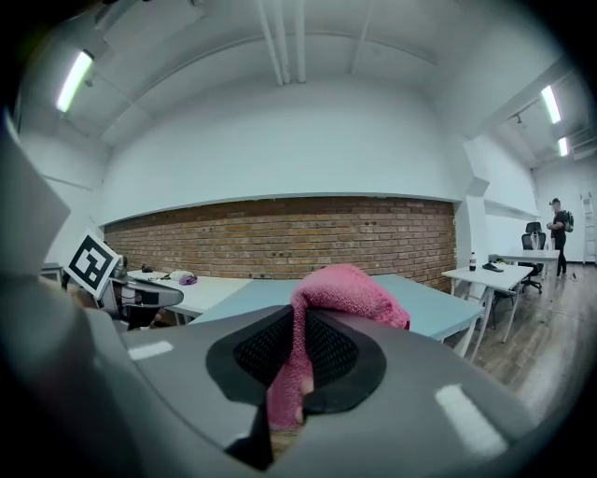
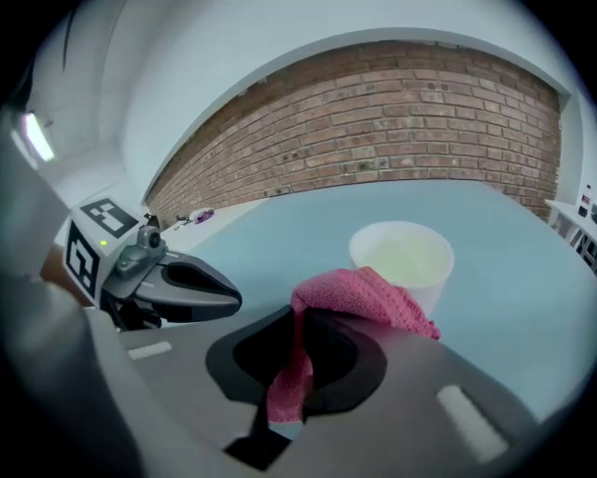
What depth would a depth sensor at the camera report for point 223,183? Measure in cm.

97.7 cm

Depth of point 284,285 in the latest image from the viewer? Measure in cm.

21.9 cm

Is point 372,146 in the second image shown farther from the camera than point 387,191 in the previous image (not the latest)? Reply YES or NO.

NO

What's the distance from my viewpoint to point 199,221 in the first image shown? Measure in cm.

116.9 cm

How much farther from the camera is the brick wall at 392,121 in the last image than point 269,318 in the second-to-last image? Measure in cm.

36.4 cm

